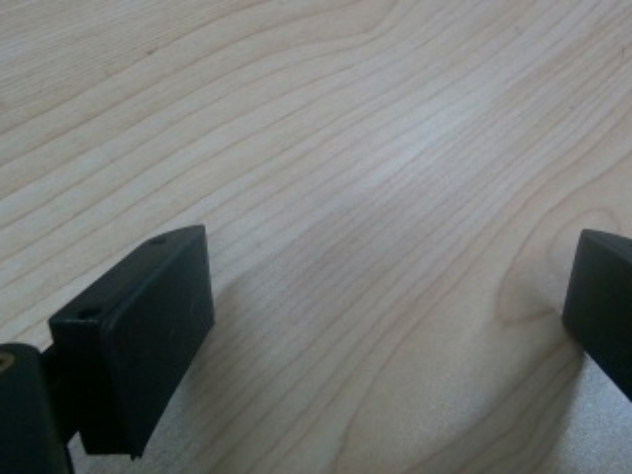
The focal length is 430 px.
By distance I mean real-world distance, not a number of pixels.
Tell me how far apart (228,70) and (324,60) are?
0.103 ft

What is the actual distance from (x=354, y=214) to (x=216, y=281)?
0.131ft

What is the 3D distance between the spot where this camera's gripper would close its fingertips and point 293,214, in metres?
0.029

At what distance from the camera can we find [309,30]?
14.6cm

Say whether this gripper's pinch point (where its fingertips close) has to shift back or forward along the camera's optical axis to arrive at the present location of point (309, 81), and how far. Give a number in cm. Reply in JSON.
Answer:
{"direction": "forward", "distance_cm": 2.4}

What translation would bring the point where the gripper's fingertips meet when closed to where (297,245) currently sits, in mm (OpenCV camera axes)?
(-23, -5, 1)

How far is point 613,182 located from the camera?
0.380 feet

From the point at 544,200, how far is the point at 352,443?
81 mm

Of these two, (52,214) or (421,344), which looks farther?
(52,214)

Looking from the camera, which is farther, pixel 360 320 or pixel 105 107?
pixel 105 107

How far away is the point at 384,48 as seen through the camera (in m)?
0.141

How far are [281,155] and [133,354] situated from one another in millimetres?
74

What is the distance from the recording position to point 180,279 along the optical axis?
7.9 cm

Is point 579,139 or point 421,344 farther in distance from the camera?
point 579,139

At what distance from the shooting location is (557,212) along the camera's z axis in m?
0.113

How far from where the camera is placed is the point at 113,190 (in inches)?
4.87

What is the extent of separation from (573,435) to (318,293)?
6.6cm

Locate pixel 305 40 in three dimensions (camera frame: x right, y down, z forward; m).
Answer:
(-0.003, -0.066, 0.144)

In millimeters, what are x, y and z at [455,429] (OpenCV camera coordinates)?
(31, 43, 93)

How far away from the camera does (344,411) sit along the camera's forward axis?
9.6 cm

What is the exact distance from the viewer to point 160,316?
7.3 cm

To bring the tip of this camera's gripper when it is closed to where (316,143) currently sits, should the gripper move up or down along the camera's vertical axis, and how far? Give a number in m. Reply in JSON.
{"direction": "up", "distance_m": 0.035}

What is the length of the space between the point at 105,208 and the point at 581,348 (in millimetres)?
128

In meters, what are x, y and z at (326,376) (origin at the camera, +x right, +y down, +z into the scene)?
(0.003, 0.032, 0.099)

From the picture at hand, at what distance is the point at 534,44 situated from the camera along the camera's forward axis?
0.139 metres
